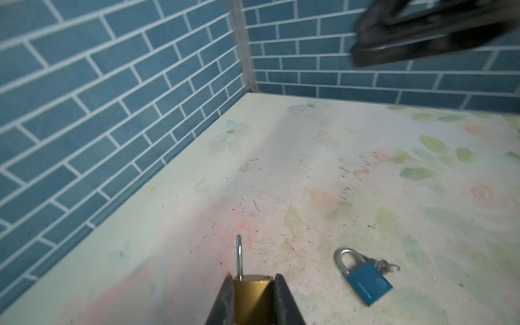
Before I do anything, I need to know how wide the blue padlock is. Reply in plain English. The estimated width of the blue padlock is 1.5 inches.
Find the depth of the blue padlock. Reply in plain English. Looking through the camera, the blue padlock is about 8.8 inches away.
